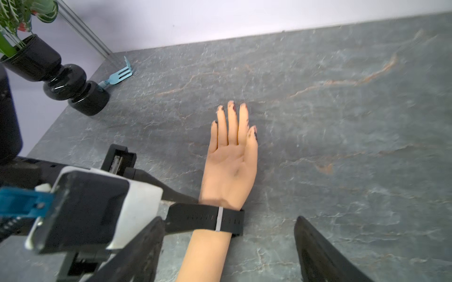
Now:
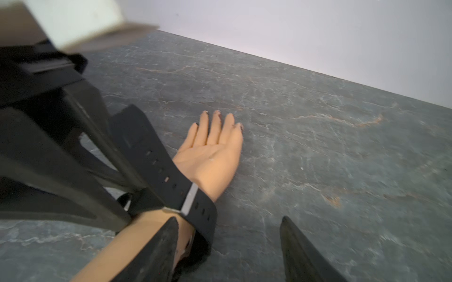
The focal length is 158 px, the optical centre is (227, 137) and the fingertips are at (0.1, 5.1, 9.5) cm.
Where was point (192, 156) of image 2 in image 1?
[218, 161]
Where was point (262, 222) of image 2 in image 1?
[265, 196]
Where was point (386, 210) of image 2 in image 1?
[379, 166]
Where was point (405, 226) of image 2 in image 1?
[398, 177]
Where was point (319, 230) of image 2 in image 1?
[311, 195]
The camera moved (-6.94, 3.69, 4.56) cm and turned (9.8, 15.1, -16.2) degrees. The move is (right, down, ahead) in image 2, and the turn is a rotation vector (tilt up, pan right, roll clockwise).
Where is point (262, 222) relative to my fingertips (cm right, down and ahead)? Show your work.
Match in image 1: (265, 196)
Lens distortion: small
With the camera's turn undone = (265, 196) rotated by (-9.8, -15.1, 16.2) degrees = (201, 231)
Parallax in x = 201 − 262 = -61 px
Pixels from centre = 201 − 227 = -26 px
Depth = (focal length × move right − pixels from centre × move ahead) ÷ parallax = (158 × (-6.94) − (-26) × 4.56) ÷ (-61) = (-1096.52 − (-118.56)) ÷ (-61) = -977.96 ÷ (-61) = 16.0 cm
Right of the camera ≈ 3.6 cm
Down from the camera ≈ 8.0 cm
Offset = (right, down, depth) − fingertips = (3.6, 8.0, 16.0) − (0.1, 5.1, 9.5) = (3.5, 2.9, 6.5) cm
Would closing now pinch that exact spot? no
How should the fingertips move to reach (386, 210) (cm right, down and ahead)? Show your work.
Match in image 1: (379, 166)
Lens distortion: small
With the camera's turn undone = (379, 166) rotated by (-9.8, -15.1, 16.2) degrees = (306, 219)
Parallax in x = 306 − 386 = -80 px
Pixels from centre = 306 − 227 = 79 px
Depth = (focal length × move right − pixels from centre × move ahead) ÷ parallax = (158 × (-6.94) − 79 × 4.56) ÷ (-80) = (-1096.52 − 360.24) ÷ (-80) = -1456.76 ÷ (-80) = 18.2 cm
Right of the camera ≈ 18.4 cm
Down from the camera ≈ 7.9 cm
Offset = (right, down, depth) − fingertips = (18.4, 7.9, 18.2) − (0.1, 5.1, 9.5) = (18.3, 2.8, 8.7) cm
Would closing now pinch that exact spot? no
